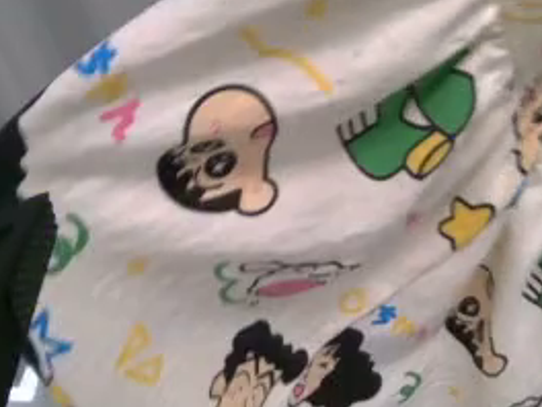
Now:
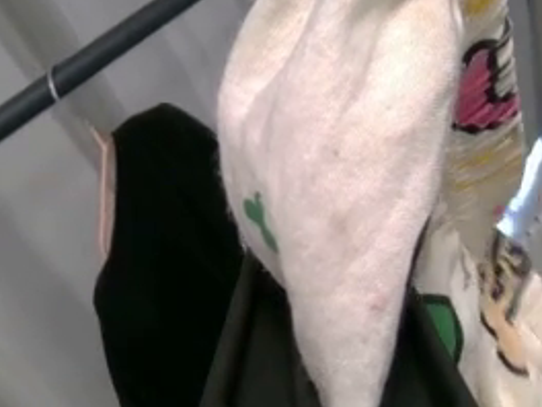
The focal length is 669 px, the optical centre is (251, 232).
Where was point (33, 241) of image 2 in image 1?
out of view
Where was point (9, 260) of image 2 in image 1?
[57, 6]
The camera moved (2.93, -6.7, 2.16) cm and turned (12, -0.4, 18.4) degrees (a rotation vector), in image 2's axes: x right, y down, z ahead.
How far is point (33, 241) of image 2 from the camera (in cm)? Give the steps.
In image 1: out of view, so can't triangulate
Depth by eye ≈ 110.8 cm
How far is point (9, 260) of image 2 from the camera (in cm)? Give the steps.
In image 1: (57, 6)
Lens distortion: small
Without the rotation = (57, 6) rotated by (-12, 0.4, -18.4) degrees = (32, 220)
Disparity in y = 220 − 260 = -40 px
Pixels from centre = 220 − 232 = -12 px
Depth = (focal length × move down − pixels from centre × move ahead) ÷ disparity = (669 × (-6.7) − (-12) × 2.16) ÷ (-40) = (-4482.3 − (-25.92)) ÷ (-40) = -4456.38 ÷ (-40) = 111.4 cm
